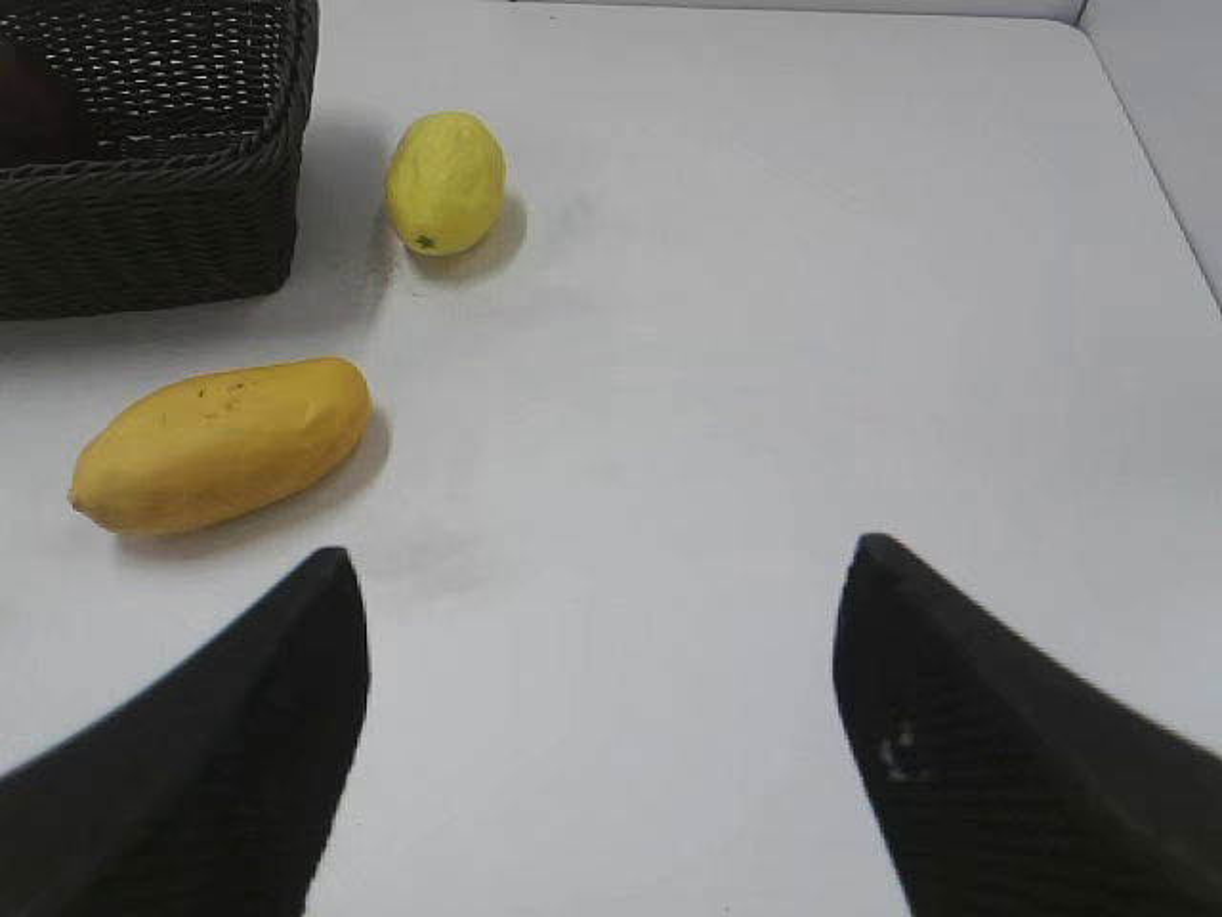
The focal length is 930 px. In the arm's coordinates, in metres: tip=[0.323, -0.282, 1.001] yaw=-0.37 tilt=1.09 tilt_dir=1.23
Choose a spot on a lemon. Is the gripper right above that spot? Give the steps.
Lemon: at (443, 182)
Going straight down, the gripper lands: below the image
Gap right in the image ≈ -0.083 m
Gap up in the image ≈ 0.325 m
Image right, in the arm's axes = (cos(yaw), sin(yaw)) = (cos(-0.37), sin(-0.37)) = (0.932, -0.362)
Image up, in the arm's axes = (-sin(yaw), cos(yaw)) = (0.362, 0.932)
Move = gap right * image right + gap up * image up = -0.083 * (0.932, -0.362) + 0.325 * (0.362, 0.932) = (0.040, 0.333) m
New position = tip + move = (0.323, -0.282) + (0.040, 0.333) = (0.363, 0.051) m
Distance to move = sqrt(0.040^2 + 0.333^2) = 0.335 m
Lined up (within 0.02 m)? 0.335 >= 0.02, so no
